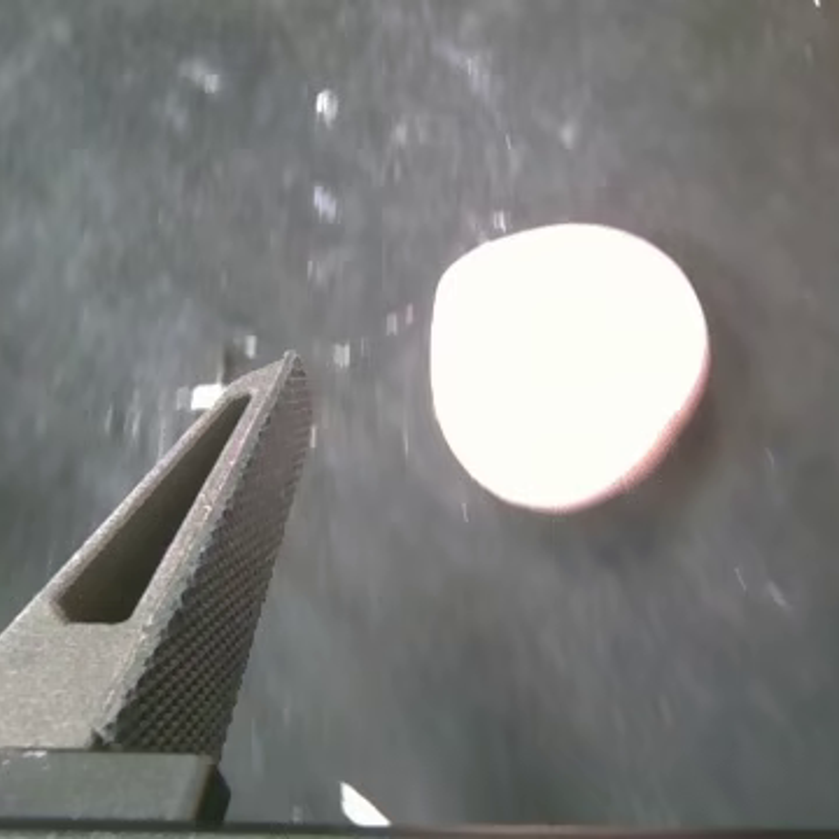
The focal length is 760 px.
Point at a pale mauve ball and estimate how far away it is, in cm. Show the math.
Location: (567, 360)
Opposite edges: (569, 224), (569, 511)
Size in the image = 511 − 224 = 287 px
Real size ≈ 7.0 cm
Depth = focal length × real size ÷ size in the image = 760 × 7.0 ÷ 287 = 18.5 cm
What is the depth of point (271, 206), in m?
0.232
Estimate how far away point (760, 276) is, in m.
0.202
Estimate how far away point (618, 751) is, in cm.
20.6
